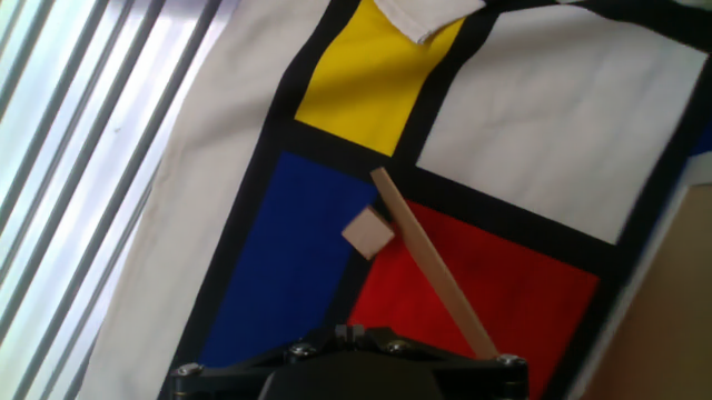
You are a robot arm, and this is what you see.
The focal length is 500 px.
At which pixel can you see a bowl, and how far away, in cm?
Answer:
no bowl in view
Give the depth of the point at (555, 139) relative to the camera. In cm, please. A rough figure will do.
Answer:
around 38 cm
Work out how far the tiny tan block is from the camera's viewpoint. In cm, please. A rough figure will do.
Answer:
around 37 cm
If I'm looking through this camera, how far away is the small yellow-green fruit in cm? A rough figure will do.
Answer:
not in this picture
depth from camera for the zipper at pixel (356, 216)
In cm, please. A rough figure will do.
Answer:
no zipper visible
Estimate, in the real 3D scene, the distance from the point at (323, 40) to the point at (88, 59). In cm, please. A rough figure will do.
Answer:
around 19 cm
How far off is the narrow slat at pixel (432, 261) from the point at (557, 53) in cm? A rough figure will do.
Answer:
around 18 cm
